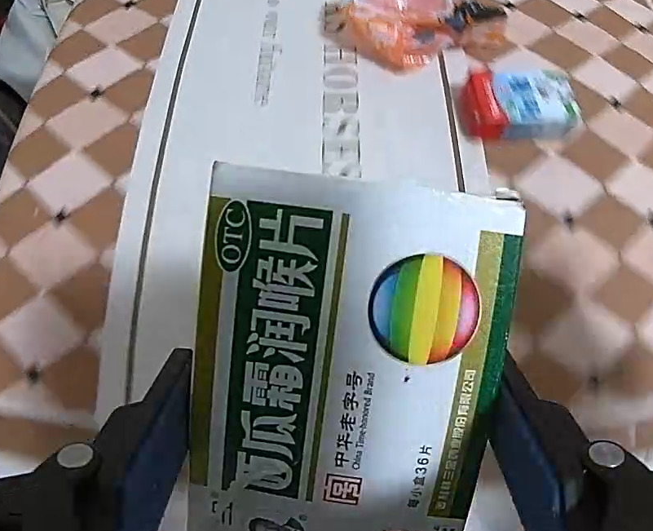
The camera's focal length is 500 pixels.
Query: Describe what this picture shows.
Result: A gripper holds a white and green medicine box with a rainbow-striped ball on it, above a large white box on a brown and cream checkered surface, with an orange plastic packet and a small red and blue box farther back.
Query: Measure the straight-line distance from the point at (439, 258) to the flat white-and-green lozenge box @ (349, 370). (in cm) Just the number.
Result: 2.7
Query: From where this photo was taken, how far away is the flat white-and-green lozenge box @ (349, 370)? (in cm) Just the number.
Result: 9.3
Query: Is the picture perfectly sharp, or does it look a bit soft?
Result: A bit soft and grainy
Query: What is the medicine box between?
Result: The medicine box is between the two dark gripper fingers.
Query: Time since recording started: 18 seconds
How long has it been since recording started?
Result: It has been 18 seconds since recording started.
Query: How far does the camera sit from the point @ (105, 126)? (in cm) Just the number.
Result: 36.6
